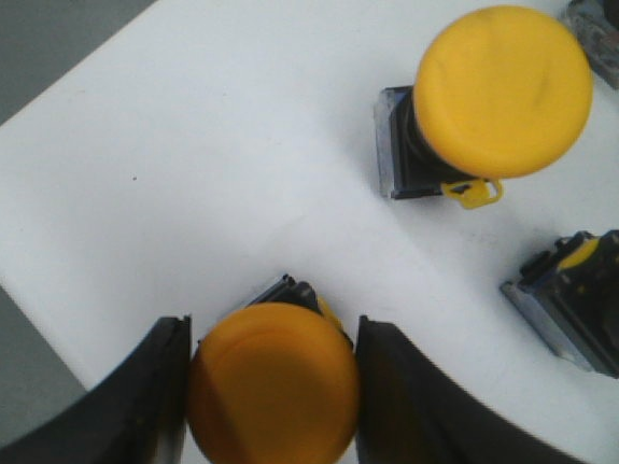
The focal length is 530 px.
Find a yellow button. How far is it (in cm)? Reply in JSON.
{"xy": [503, 90], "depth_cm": 11.4}
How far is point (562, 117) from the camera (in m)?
0.114
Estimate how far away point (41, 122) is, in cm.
18.8
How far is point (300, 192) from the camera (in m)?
0.187
